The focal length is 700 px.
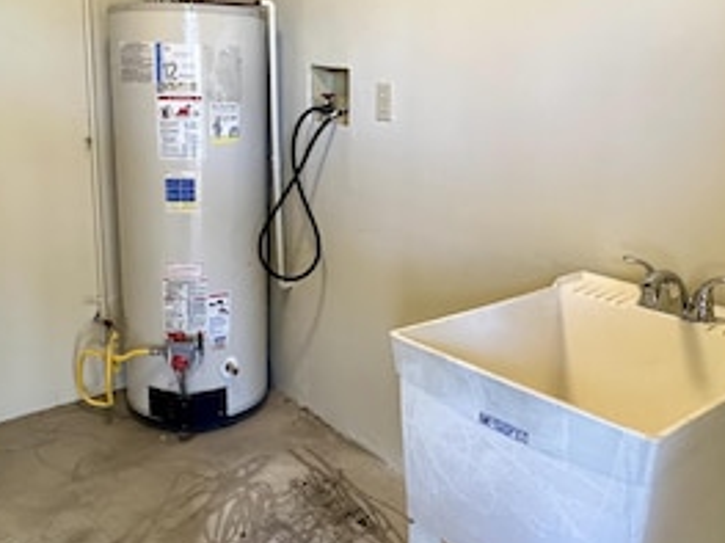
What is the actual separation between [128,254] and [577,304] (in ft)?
5.56

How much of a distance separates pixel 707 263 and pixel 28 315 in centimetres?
238

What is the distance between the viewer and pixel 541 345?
1576 millimetres

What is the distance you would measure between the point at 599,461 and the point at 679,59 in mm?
915

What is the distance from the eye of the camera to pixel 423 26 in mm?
2013

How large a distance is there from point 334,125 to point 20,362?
5.05 feet

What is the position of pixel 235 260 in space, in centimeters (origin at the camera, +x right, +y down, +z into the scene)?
(-47, -5, 258)

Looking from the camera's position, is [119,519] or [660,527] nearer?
[660,527]

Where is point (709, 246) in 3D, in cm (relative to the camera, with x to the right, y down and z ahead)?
(73, -6, 147)

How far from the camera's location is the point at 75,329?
283 cm

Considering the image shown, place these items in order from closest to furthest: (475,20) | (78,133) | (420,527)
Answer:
(420,527) → (475,20) → (78,133)

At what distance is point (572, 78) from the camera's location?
5.45ft

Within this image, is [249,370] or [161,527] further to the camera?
[249,370]

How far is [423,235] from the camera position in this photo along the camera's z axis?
2168 millimetres

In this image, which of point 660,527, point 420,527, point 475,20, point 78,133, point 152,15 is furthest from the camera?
point 78,133

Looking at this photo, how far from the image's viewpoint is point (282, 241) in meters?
2.74

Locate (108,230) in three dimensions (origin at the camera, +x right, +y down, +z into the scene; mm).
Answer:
(-1032, -177, 2807)

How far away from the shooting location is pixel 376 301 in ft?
7.87

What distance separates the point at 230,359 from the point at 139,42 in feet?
3.87

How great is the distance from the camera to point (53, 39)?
2.52 meters

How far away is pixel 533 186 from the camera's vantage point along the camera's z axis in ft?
5.94

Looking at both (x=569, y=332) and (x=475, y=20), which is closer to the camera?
(x=569, y=332)

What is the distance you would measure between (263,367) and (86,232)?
0.89 m
